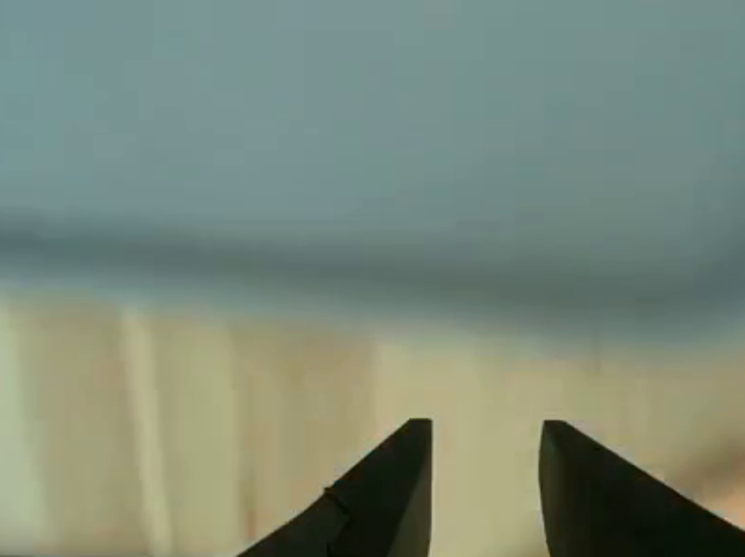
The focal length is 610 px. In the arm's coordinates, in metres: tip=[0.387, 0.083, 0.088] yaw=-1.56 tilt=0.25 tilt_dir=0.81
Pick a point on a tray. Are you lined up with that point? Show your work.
Tray: at (625, 167)
Spot straight below the gripper: (513, 348)
Gap right in the picture ≈ 0.033 m
Gap up in the picture ≈ 0.059 m
Picture right, in the arm's axes = (cos(yaw), sin(yaw)) = (cos(-1.56), sin(-1.56)) = (0.011, -1.000)
Picture up, in the arm's axes = (-sin(yaw), cos(yaw)) = (1.000, 0.011)
Move = gap right * picture right + gap up * picture up = 0.033 * (0.011, -1.000) + 0.059 * (1.000, 0.011) = (0.059, -0.032) m
Target = tip + move = (0.387, 0.083) + (0.059, -0.032) = (0.446, 0.051) m
Length of the move = sqrt(0.059^2 + (-0.032)^2) = 0.067 m
Lined up (within 0.02 m)? 0.067 >= 0.02, so no
